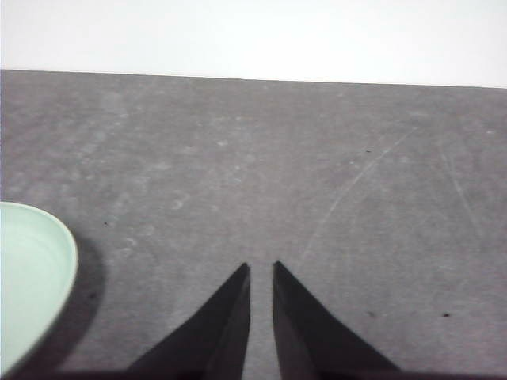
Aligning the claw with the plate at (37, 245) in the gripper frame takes 6.8 inches left and 2.7 inches down.
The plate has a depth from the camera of 11.0 inches.
